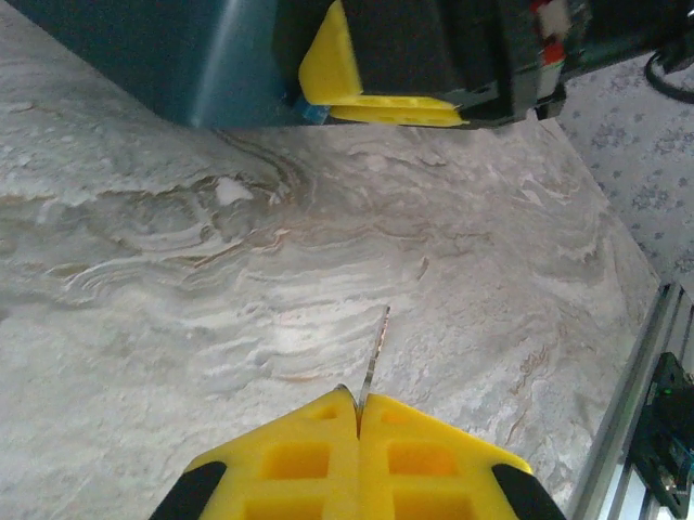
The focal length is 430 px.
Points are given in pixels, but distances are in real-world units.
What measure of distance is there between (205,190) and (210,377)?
103mm

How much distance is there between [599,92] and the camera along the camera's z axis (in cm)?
65.5

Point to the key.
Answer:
[377,347]

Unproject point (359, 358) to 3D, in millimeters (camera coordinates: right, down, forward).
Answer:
(4, 57, 250)

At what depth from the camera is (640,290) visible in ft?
1.81

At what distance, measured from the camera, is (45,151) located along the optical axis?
0.20 m

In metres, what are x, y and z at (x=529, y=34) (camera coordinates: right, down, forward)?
(0.051, -0.065, 0.120)

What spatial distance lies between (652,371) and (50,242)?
0.57 meters

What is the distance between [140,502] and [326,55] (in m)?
0.18

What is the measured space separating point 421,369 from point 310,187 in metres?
0.14

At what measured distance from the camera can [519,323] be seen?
0.36m

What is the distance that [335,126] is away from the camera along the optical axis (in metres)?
0.33

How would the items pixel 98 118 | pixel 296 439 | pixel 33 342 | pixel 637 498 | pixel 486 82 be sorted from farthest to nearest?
1. pixel 637 498
2. pixel 98 118
3. pixel 33 342
4. pixel 486 82
5. pixel 296 439

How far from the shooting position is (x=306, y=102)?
183 mm

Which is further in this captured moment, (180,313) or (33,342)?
(180,313)

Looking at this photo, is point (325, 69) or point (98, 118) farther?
point (98, 118)

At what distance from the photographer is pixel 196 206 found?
22.9cm

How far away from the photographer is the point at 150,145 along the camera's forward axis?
22.8cm
